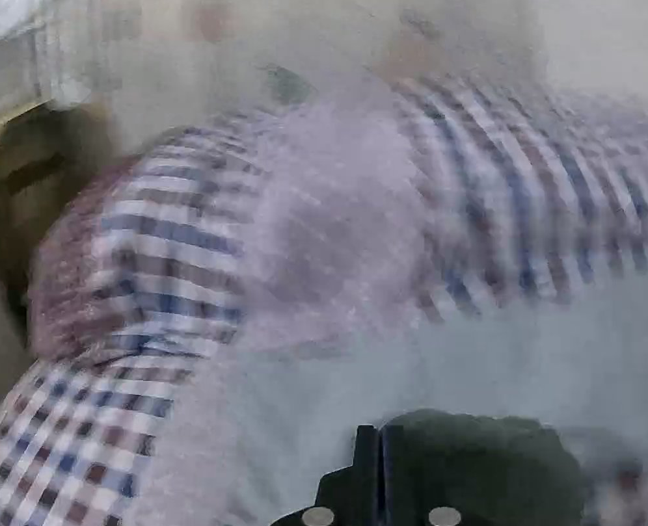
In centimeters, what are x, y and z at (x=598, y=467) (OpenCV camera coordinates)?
(20.6, 14.8, 22.0)

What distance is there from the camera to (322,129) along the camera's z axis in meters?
0.551

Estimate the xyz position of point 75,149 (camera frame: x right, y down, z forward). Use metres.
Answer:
(-0.691, -0.343, 0.924)

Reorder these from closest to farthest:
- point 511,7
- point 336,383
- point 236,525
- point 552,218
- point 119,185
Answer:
point 236,525, point 336,383, point 552,218, point 119,185, point 511,7

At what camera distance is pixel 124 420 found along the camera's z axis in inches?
14.46

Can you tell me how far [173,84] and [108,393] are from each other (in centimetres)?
84.0

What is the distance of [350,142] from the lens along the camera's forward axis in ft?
1.624

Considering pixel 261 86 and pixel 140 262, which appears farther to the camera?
pixel 261 86

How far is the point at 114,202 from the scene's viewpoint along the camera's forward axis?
1.724ft

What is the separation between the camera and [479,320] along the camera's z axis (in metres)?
0.399

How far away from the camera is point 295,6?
2.718 feet

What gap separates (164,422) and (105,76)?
1038mm

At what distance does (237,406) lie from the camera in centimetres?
36.5

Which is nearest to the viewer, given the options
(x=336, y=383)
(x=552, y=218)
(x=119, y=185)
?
(x=336, y=383)

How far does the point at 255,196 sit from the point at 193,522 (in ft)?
1.239

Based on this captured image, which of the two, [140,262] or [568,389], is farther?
[140,262]

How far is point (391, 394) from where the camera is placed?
344 millimetres

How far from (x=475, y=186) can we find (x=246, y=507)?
15.96 inches

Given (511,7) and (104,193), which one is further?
(511,7)

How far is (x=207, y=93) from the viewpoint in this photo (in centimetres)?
94.1

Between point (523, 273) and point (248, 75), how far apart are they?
2.609 feet

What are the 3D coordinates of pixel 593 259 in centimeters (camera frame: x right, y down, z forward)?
(33.8, -1.8, 42.4)

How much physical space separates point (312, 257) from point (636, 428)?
385mm
